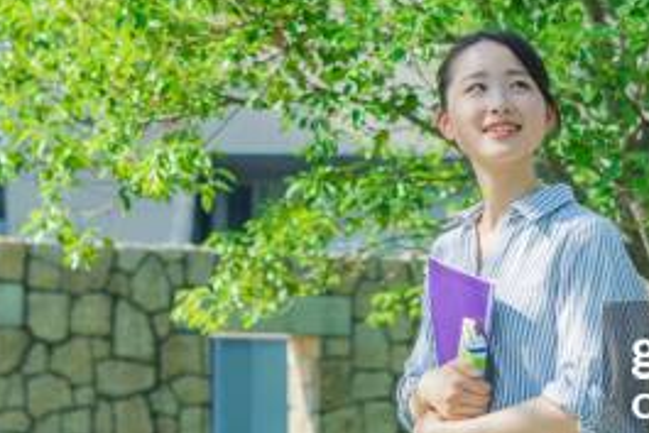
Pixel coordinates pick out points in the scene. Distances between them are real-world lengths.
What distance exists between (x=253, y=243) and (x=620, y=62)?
6.99ft

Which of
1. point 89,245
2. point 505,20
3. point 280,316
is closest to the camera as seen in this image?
point 505,20

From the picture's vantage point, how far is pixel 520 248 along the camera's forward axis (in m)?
3.64

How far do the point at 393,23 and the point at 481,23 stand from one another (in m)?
0.31

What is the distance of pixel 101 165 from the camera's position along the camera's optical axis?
28.8ft

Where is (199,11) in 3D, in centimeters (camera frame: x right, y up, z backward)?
(-44, 73, -810)

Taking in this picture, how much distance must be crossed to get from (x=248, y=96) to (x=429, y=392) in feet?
16.8

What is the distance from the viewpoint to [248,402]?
18535mm

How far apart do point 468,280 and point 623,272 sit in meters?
0.25

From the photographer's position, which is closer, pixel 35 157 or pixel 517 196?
pixel 517 196

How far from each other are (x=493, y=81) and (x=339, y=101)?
414 cm

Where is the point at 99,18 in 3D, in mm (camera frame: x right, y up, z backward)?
(-831, 733, -8434)

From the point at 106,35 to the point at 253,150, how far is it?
1337 cm

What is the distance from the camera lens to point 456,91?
3735 mm

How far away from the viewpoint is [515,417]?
349cm

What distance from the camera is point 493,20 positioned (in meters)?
7.70

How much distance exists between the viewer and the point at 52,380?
1500cm

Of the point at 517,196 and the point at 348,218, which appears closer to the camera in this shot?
the point at 517,196

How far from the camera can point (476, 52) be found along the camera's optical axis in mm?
3756

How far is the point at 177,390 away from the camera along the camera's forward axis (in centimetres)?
1542

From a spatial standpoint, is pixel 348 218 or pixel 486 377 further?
pixel 348 218

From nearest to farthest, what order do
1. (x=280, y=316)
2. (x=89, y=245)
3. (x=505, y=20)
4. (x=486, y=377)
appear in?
(x=486, y=377) < (x=505, y=20) < (x=89, y=245) < (x=280, y=316)

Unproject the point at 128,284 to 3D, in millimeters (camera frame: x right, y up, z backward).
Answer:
(-1307, -459, -15263)
